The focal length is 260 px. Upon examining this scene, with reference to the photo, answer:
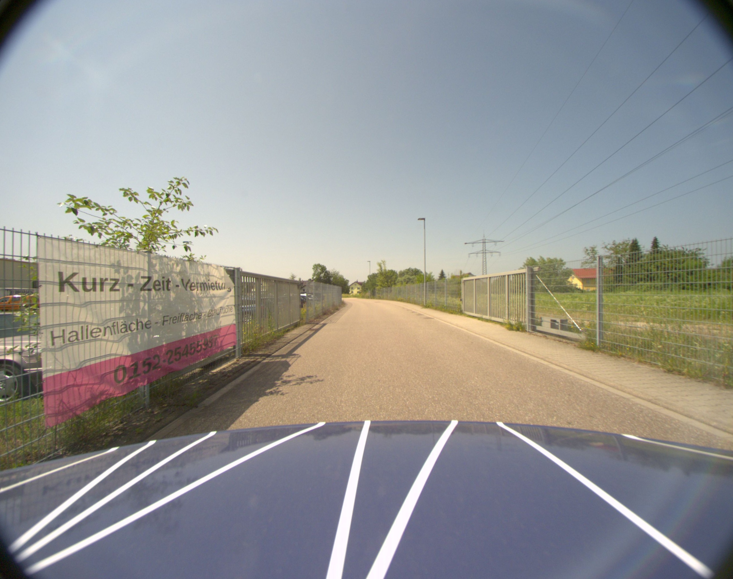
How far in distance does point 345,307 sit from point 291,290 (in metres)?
14.9

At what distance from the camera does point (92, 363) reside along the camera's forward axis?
275 centimetres

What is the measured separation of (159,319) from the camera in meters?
3.62

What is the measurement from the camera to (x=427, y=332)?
32.4 feet

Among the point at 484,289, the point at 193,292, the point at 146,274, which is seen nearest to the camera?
the point at 146,274

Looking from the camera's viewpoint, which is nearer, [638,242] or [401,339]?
[401,339]

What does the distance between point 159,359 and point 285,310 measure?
6.52 m

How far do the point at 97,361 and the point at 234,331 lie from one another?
292cm

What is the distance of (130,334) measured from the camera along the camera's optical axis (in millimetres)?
3192

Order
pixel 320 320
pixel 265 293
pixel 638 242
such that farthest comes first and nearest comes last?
1. pixel 638 242
2. pixel 320 320
3. pixel 265 293

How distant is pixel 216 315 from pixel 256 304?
254 centimetres

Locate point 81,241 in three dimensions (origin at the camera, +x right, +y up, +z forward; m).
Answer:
(-3.88, 0.70, 3.49)

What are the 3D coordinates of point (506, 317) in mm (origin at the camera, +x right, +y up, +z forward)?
(5300, -965, 9808)

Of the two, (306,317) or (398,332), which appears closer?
(398,332)

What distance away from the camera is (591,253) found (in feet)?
237

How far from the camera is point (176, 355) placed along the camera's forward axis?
399cm

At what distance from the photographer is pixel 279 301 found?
31.1 feet

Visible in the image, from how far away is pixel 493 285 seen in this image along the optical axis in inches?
429

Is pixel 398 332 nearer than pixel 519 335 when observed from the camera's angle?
No

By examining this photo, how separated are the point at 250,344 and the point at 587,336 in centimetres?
826

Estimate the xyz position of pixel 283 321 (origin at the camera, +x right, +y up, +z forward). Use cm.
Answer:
(-327, -111, 997)

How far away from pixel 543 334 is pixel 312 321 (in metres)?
9.76

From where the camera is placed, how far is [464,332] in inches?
373
